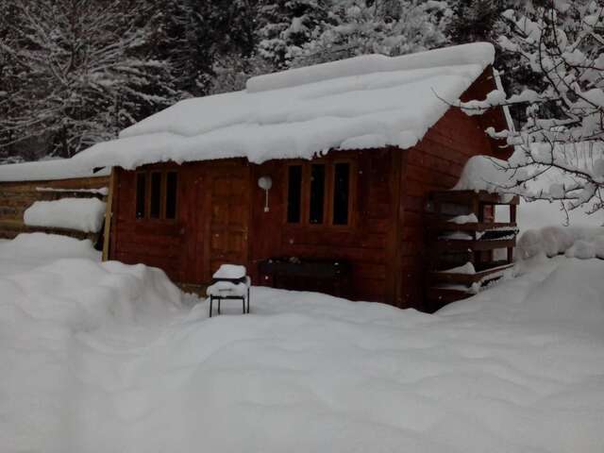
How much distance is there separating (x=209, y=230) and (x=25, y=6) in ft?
45.7

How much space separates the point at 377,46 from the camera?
17.7 meters

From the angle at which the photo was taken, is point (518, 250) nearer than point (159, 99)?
Yes

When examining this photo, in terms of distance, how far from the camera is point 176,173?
32.3 feet

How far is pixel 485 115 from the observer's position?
1024 cm

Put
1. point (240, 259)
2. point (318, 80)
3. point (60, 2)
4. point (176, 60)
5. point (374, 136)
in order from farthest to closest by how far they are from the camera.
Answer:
point (176, 60)
point (60, 2)
point (318, 80)
point (240, 259)
point (374, 136)

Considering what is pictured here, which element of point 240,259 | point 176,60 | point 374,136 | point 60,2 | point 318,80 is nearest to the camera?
point 374,136

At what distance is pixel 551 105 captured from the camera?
754 inches

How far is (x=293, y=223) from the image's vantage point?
325 inches

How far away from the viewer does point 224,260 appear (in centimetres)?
907

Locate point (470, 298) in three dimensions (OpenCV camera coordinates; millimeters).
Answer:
(2560, 1097, 7457)

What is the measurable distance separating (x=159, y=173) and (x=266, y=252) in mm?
3234

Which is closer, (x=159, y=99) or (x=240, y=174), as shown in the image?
(x=240, y=174)

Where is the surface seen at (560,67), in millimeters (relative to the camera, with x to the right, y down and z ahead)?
(3391, -2089, 6445)

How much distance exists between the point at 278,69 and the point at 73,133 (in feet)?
27.9

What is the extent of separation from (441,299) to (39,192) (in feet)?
36.3

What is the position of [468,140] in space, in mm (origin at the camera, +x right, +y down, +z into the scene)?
(3350, -1737, 9867)

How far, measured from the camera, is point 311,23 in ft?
67.3

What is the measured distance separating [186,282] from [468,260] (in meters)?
5.25

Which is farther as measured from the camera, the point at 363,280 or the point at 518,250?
the point at 518,250

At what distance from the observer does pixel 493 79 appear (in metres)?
9.58

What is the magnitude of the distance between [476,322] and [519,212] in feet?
28.5

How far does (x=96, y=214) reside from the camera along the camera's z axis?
11.9 metres
